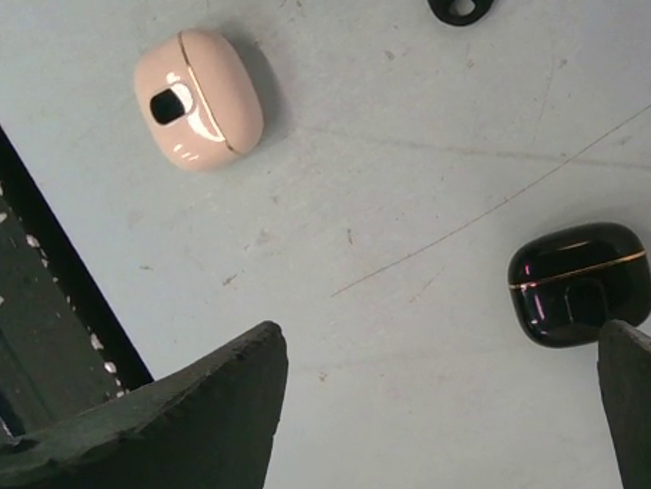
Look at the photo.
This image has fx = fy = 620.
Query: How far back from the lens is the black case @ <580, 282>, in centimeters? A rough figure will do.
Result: 22 cm
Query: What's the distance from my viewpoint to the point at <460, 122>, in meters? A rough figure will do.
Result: 0.25 m
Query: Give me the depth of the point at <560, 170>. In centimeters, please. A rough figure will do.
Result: 24 cm
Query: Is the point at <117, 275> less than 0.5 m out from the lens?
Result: yes
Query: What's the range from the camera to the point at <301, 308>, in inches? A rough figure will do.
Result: 11 in
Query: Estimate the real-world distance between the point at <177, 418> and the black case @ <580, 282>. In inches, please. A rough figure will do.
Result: 7 in
